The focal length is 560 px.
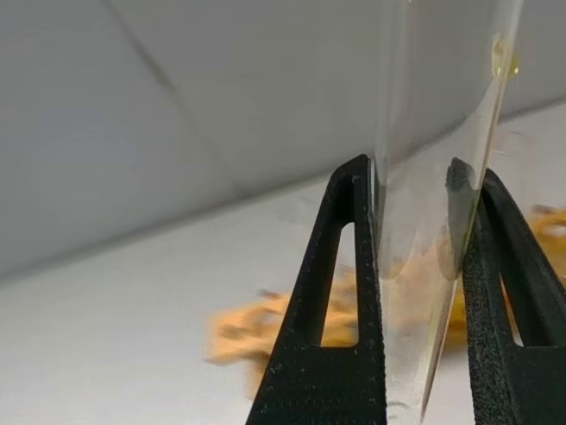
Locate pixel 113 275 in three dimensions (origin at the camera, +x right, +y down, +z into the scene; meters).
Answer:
(-0.172, 0.064, 0.613)

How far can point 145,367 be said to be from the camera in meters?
0.52

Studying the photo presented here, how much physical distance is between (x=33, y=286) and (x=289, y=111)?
1.146 ft

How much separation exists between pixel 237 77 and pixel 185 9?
7.3 cm

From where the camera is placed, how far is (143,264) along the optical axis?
60.4 centimetres

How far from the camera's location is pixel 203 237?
1.946 ft

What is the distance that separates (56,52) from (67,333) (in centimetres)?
27.4

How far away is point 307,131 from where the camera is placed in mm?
545

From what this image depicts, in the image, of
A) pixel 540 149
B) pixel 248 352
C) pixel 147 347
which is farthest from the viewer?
pixel 147 347

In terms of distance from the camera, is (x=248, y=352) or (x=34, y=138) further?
(x=34, y=138)

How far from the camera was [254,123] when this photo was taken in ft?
1.75

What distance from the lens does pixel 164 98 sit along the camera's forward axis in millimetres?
512

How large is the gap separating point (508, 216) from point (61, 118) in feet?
1.61

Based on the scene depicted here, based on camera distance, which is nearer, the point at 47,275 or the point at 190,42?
the point at 190,42

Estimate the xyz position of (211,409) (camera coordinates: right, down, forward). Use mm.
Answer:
(-55, 159, 468)

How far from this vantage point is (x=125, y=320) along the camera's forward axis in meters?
0.57

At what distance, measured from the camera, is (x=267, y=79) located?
49.8 centimetres

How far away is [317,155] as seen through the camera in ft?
1.87

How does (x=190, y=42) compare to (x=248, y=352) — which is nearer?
(x=248, y=352)

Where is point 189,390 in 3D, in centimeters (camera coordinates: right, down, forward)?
(-7.6, 14.8, 48.9)

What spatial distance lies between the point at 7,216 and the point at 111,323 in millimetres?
160

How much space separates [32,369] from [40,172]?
188mm

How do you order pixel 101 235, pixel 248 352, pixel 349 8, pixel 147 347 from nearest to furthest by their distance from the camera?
pixel 248 352, pixel 349 8, pixel 147 347, pixel 101 235
